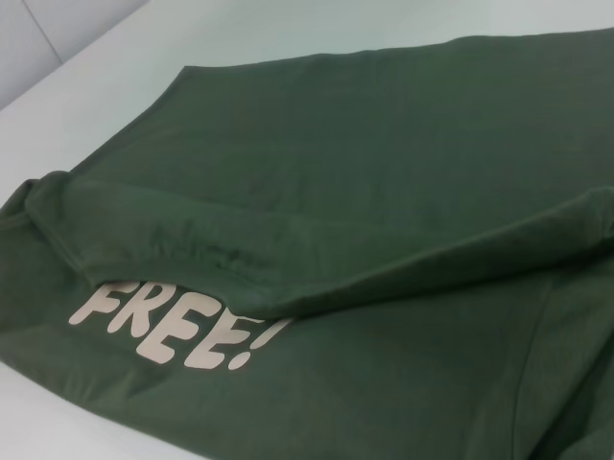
Point [207, 308] is at a depth of 36.4 centimeters.
The distance from the camera to point [200, 90] is 65.0 centimeters.
Relative to the camera, point [218, 314] sits at a depth of 35.6 centimeters.
The straight-line distance between point [207, 308] and point [398, 412] is 15.1 centimeters.
The camera sees point [234, 33] at a depth of 76.5 centimeters.
The camera is separated from point [512, 184] by 35.7 centimeters.
The camera depth at point [396, 74] is 52.3 centimeters.
